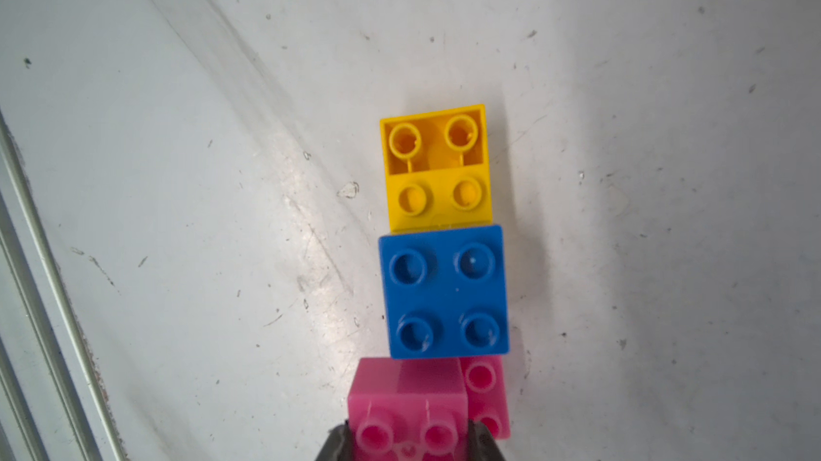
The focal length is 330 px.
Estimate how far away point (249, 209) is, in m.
0.127
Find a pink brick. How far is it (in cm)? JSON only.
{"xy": [407, 423], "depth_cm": 7.8}
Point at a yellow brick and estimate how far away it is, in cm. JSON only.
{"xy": [436, 169], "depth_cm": 10.1}
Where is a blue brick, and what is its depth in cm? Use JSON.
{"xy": [444, 291], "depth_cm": 8.2}
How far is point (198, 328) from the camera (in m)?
0.137
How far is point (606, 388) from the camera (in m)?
0.120
